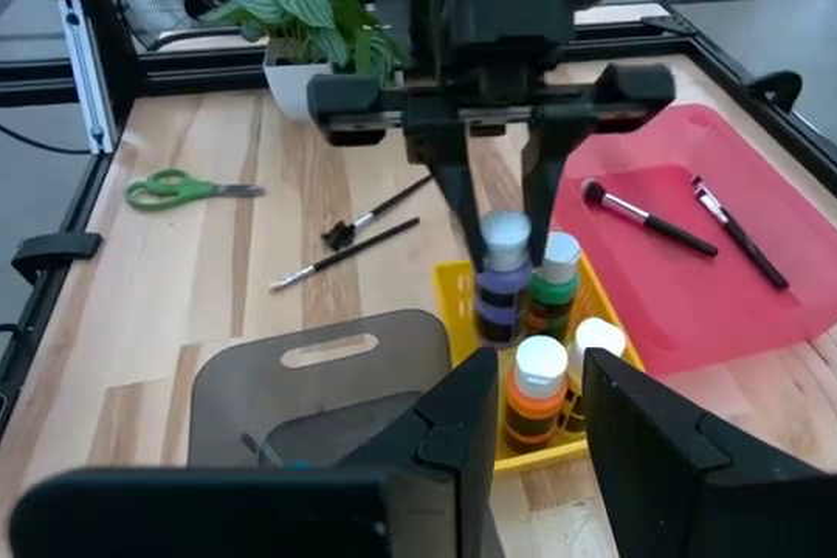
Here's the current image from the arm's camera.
Is the white cap near 541,354 the wrong answer to 'which is more to the right in this image, the white cap near 541,354 or the handle near 671,231?' yes
Pulled directly away from the camera, would the handle near 671,231 lead the way ahead of the white cap near 541,354? yes
If a person has spotted the handle near 671,231, is looking rightward in the picture the right advice for finding the white cap near 541,354? no
After a pan to centre the red tray near 702,310 that goes twice as far as needed, on which side of centre does the red tray near 702,310 end up, right or left? left
Which side edge, left or right, could the red tray near 702,310 reach with the shorter sideways trip? right
